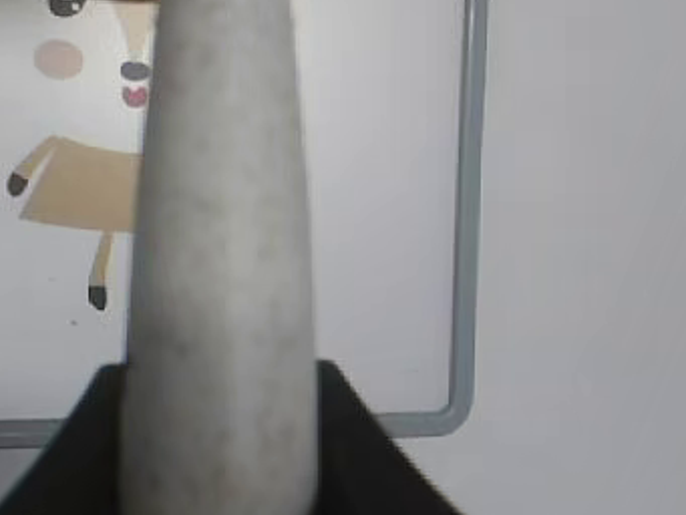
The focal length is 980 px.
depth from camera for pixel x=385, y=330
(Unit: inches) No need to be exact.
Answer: 12 inches
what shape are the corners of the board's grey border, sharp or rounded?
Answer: rounded
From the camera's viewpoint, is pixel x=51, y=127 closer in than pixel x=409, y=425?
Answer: yes
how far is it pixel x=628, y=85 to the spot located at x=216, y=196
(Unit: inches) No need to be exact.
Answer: 10 inches
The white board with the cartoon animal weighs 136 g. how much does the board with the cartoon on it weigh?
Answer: The board weighs 136 g.
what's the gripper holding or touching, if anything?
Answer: looks like a long, mottled grey-white object
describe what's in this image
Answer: A long, blurry grey-white object sits close to the camera between dark gripper parts, over a white board with a grey border and a cartoon animal on it.
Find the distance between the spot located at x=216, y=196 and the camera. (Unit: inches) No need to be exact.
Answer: 4 inches
